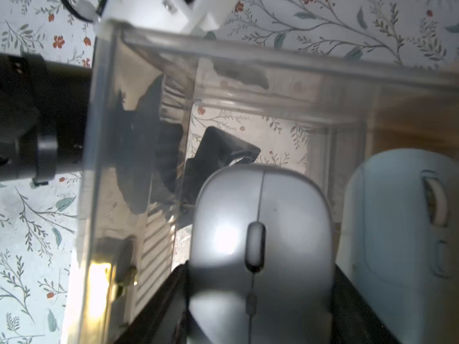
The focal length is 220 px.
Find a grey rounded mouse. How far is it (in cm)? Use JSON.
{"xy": [252, 310], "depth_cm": 7.4}
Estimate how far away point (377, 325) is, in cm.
6.4
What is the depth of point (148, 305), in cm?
6.5
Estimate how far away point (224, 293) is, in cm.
7.5
